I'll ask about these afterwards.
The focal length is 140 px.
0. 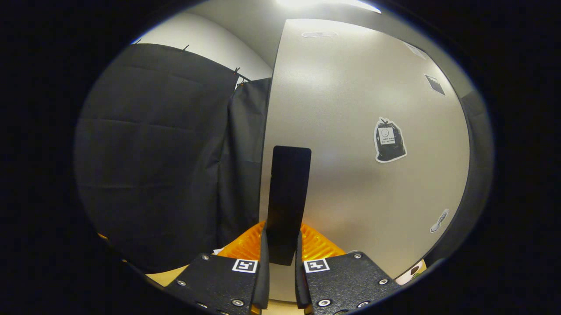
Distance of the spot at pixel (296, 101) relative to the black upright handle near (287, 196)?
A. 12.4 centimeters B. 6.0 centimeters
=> A
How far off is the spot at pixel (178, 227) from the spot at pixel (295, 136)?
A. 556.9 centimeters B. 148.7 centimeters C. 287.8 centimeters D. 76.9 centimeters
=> D
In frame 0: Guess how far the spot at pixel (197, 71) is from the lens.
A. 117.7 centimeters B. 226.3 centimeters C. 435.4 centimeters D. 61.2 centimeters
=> D
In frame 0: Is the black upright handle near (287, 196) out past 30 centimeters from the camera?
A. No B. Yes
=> A
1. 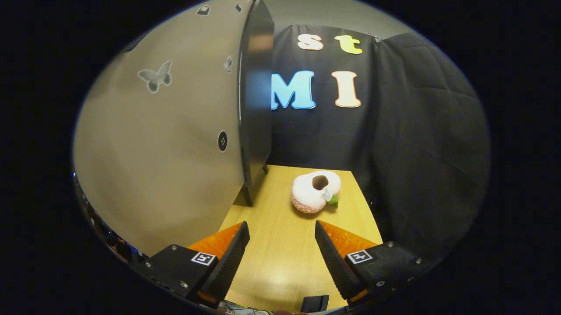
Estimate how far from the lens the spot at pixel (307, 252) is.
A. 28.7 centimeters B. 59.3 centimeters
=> A
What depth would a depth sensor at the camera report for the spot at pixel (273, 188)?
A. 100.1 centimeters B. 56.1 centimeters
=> B
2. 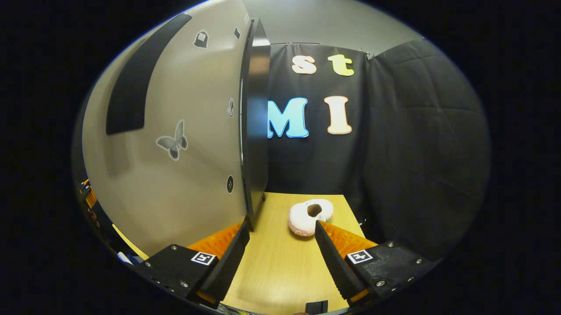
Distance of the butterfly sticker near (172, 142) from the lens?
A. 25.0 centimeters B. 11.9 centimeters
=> B
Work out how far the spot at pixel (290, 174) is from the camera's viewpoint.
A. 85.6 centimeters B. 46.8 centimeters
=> A
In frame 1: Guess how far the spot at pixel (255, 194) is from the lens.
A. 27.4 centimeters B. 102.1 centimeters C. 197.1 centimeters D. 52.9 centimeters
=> D
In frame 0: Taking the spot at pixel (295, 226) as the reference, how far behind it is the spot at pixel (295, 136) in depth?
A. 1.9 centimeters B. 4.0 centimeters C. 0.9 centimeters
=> B
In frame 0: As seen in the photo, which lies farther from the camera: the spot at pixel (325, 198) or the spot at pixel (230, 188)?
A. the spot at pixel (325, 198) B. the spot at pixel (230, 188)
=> B
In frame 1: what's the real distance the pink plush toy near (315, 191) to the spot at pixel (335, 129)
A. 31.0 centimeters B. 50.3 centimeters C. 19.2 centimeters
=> B
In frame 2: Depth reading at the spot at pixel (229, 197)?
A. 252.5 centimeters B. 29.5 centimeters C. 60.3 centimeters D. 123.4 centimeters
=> B
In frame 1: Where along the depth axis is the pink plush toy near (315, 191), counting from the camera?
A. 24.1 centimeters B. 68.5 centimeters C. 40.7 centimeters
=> C
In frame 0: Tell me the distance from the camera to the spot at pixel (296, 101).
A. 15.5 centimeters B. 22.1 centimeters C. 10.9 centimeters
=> A
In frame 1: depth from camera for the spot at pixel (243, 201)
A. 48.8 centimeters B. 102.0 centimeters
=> A
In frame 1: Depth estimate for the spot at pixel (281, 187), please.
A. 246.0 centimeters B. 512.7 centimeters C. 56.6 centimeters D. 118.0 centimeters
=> C
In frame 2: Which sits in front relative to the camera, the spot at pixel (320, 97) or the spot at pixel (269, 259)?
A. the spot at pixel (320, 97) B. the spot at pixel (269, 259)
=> B
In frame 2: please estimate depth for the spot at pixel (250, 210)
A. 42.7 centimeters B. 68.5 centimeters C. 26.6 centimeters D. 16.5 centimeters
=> A
